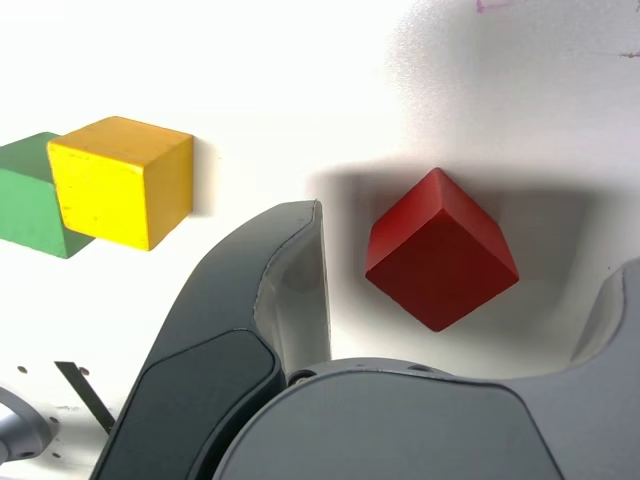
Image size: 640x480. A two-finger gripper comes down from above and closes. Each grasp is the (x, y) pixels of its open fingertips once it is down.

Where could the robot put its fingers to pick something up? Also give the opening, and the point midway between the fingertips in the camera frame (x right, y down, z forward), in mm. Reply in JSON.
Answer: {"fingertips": [[358, 195], [532, 245]], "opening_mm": 74, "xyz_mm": [53, -8, 162]}

